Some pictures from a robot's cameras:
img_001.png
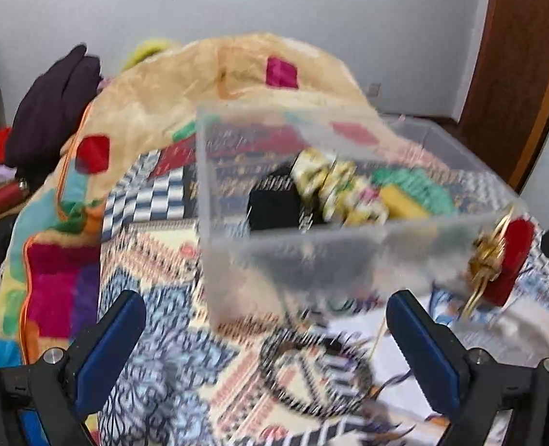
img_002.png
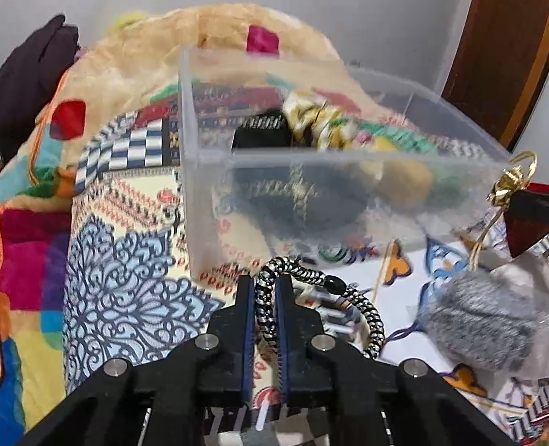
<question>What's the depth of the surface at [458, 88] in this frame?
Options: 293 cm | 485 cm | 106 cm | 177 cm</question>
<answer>177 cm</answer>
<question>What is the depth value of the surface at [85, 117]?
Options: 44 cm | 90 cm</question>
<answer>44 cm</answer>
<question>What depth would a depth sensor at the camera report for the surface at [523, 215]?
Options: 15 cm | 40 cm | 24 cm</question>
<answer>15 cm</answer>
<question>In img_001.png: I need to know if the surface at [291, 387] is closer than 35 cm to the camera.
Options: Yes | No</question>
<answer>Yes</answer>
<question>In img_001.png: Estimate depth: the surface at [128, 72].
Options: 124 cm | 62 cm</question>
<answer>62 cm</answer>
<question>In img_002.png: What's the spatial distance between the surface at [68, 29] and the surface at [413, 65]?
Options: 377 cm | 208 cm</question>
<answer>208 cm</answer>
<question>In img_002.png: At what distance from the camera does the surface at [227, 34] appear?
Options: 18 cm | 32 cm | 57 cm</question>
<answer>57 cm</answer>
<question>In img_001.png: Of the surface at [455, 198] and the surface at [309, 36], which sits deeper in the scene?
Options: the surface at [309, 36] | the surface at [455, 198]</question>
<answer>the surface at [309, 36]</answer>
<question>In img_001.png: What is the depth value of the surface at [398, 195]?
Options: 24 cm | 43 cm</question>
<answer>24 cm</answer>
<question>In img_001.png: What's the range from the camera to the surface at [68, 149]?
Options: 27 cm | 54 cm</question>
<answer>54 cm</answer>
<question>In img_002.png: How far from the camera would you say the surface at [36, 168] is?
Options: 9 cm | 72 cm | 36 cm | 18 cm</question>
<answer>36 cm</answer>
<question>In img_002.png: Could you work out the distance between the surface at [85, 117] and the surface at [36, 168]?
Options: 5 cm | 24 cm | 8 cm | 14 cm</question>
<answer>14 cm</answer>
